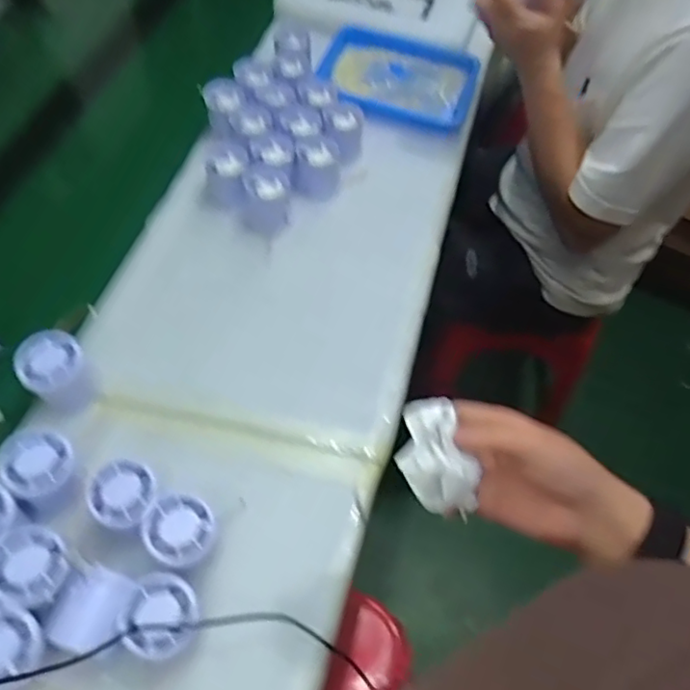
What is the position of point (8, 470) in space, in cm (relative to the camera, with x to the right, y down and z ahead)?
(-27.1, 10.1, 50.1)

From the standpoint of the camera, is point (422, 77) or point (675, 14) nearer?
point (675, 14)

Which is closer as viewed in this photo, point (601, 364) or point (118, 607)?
point (118, 607)

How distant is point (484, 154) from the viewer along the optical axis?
1.167 metres

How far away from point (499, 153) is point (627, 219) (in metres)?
0.470

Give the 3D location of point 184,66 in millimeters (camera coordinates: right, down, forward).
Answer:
(-395, -688, 1531)

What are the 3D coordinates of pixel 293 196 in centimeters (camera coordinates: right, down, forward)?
(-6.2, -17.9, 74.5)

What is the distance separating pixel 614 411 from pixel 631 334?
20.1 cm

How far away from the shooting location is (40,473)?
19.85 inches

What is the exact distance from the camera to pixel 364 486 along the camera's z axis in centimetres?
58.5

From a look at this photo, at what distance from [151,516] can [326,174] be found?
1.492 ft

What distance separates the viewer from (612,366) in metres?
1.540

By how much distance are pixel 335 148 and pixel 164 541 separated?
19.68 inches

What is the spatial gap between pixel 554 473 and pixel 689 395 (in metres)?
1.359

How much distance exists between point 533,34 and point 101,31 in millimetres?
1185

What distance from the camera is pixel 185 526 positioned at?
1.601ft

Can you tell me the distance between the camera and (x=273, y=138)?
29.77 inches

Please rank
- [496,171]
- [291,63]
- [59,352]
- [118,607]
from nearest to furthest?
[118,607] → [59,352] → [291,63] → [496,171]

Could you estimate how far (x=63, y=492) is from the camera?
54.1cm

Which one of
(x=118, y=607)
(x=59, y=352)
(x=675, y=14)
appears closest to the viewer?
(x=118, y=607)

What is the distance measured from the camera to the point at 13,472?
0.501 m

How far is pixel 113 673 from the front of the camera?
1.551 feet

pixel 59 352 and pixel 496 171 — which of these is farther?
pixel 496 171
